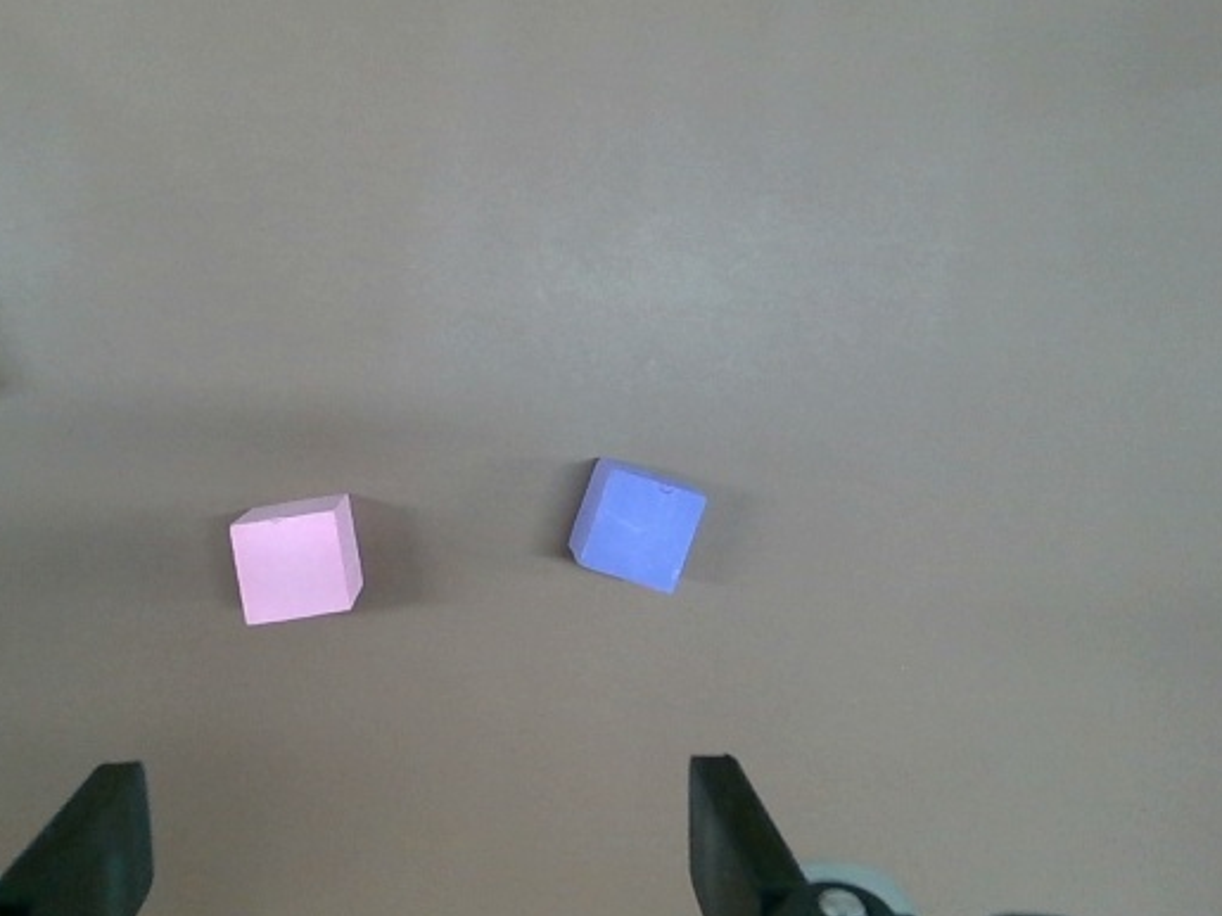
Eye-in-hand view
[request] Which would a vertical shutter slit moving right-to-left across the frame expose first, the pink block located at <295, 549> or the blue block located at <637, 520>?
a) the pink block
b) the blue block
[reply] b) the blue block
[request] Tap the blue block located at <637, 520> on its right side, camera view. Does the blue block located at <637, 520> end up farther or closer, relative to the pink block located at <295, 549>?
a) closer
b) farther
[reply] a) closer
